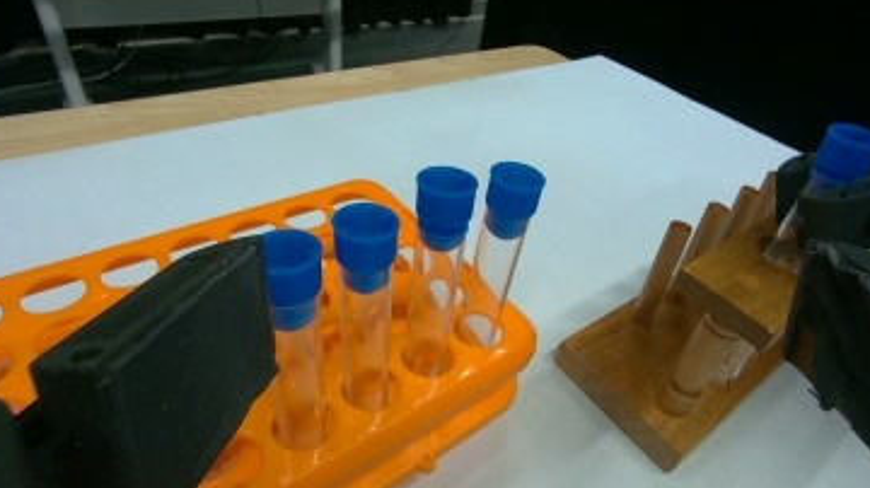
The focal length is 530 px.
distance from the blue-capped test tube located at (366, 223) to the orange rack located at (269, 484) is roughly 3in
